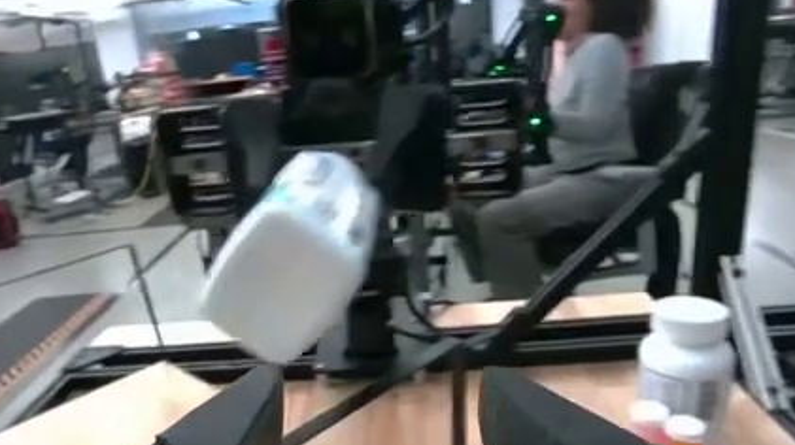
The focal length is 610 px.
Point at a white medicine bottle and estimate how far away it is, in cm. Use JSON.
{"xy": [686, 353], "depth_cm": 45.9}
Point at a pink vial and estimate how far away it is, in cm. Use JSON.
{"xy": [648, 413], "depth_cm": 46.6}
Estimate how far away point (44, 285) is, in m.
3.859
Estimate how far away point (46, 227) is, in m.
5.162
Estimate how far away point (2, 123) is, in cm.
499.3
